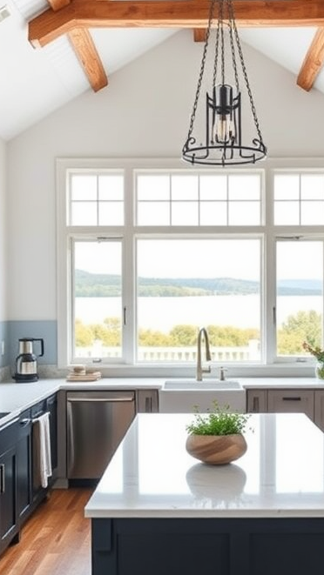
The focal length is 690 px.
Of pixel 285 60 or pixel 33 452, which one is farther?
pixel 285 60

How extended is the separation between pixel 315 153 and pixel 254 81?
34.4 inches

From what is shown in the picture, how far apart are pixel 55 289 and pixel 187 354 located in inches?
54.2

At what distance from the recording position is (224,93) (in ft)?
9.40

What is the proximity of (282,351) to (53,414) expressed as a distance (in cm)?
222

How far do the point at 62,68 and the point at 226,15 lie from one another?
140 cm

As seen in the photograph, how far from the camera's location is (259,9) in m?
5.28

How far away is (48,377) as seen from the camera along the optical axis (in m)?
6.40

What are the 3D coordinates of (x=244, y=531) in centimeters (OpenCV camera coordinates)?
(29, 85, 236)

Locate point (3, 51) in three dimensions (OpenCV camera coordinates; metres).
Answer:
(-1.11, -1.65, 5.01)

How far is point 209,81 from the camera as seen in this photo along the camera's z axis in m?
6.53

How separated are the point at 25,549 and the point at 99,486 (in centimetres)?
221

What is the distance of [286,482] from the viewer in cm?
255

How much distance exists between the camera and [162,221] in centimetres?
654

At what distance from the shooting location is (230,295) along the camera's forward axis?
6556mm

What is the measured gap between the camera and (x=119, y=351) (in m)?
6.51

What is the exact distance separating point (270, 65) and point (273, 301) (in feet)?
7.06

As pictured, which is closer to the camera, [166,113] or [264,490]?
[264,490]

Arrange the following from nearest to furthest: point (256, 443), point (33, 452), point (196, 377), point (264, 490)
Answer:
1. point (264, 490)
2. point (256, 443)
3. point (33, 452)
4. point (196, 377)

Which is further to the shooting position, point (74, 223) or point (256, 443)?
point (74, 223)

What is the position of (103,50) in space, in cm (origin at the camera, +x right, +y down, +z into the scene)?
(-49, -199, 601)

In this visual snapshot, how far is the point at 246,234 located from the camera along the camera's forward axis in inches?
256

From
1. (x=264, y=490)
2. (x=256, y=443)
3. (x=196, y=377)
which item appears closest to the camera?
(x=264, y=490)
